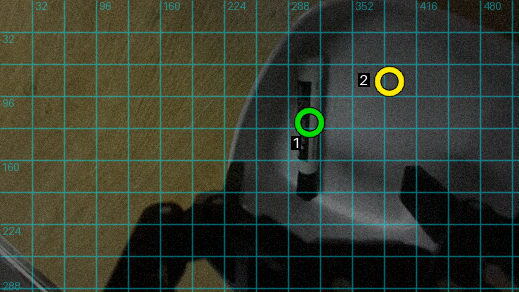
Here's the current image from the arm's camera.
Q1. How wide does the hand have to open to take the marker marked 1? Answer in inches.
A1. My estimate is 0.7 inches.

